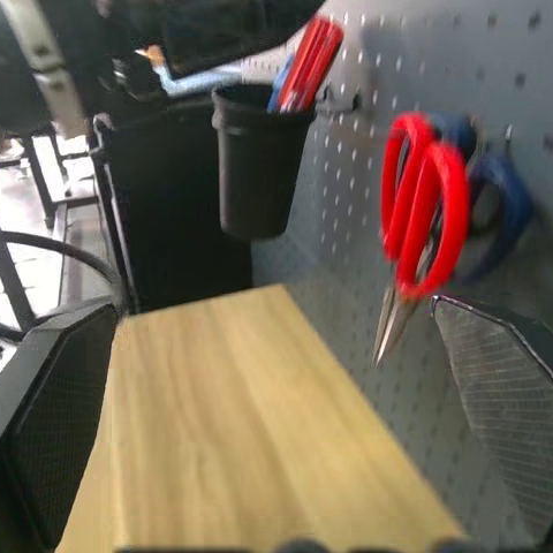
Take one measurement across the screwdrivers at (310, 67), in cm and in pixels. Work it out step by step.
True span ≈ 2.5 cm
Endpoints: (294, 60), (326, 74)
Span in the image = sqrt((326 - 294)^2 + (74 - 60)^2) = 35 px
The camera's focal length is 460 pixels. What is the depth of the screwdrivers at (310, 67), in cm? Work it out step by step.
Distance from the camera = focal length * true span / span in the image = 460 * 2.5 / 35 = 32.9 cm
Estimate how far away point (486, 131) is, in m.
0.229
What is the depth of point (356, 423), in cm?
39.6
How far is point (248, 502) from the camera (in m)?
0.343
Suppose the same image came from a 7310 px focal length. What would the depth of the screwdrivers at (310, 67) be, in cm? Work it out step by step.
Distance from the camera = focal length * true span / span in the image = 7310 * 2.5 / 35 = 522.1 cm
